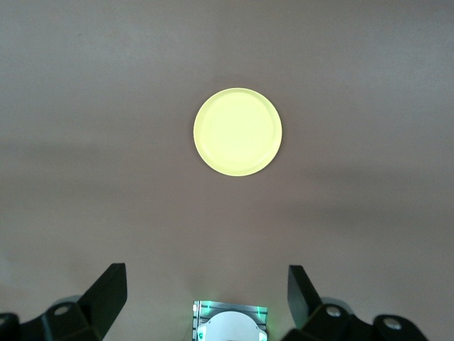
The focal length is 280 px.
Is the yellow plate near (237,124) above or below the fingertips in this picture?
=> above
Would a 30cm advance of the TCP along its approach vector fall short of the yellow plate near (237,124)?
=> yep
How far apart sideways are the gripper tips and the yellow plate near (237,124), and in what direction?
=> right: 0.033m
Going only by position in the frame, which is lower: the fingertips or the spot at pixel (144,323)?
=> the spot at pixel (144,323)
